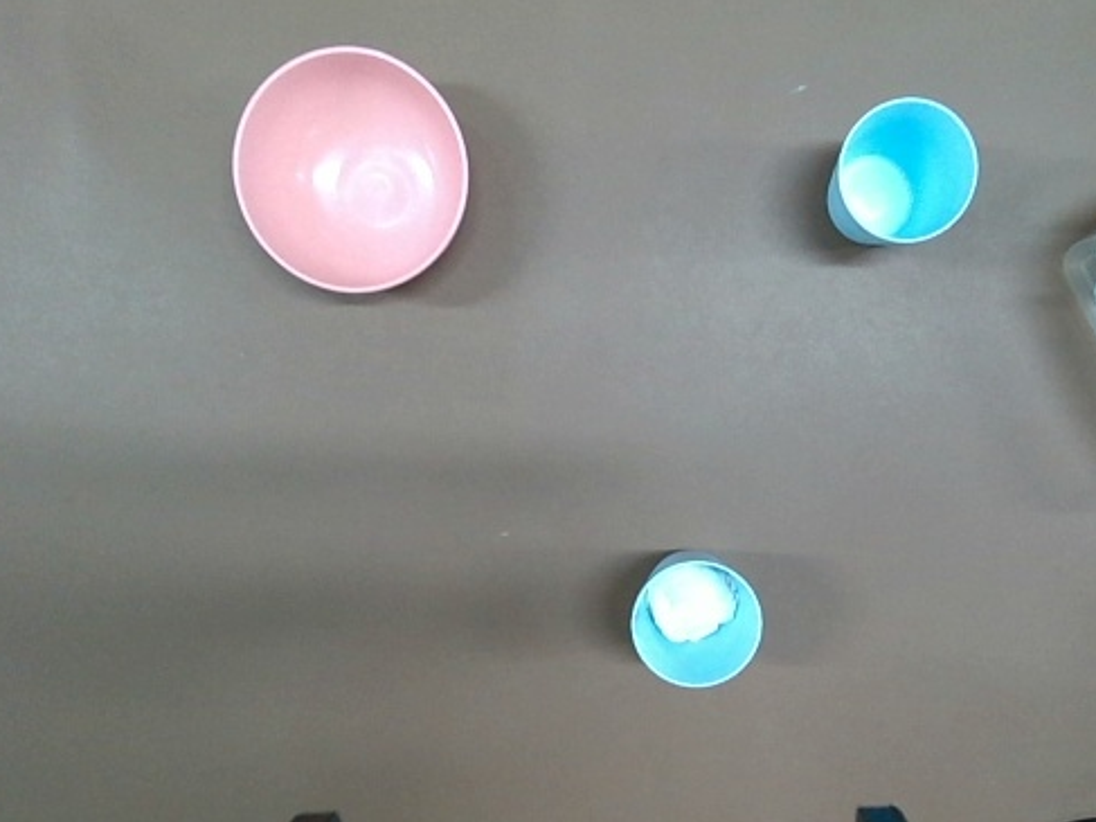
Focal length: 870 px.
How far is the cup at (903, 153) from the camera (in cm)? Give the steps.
Real size ≈ 8.6 cm
Edges: (903, 97), (903, 242)
Size in the image = 242 - 97 = 145 px
Distance from the camera = focal length · real size / size in the image = 870 · 8.6 / 145 = 51.6 cm
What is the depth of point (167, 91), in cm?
53.7
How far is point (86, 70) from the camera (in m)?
0.535
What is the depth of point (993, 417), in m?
0.571
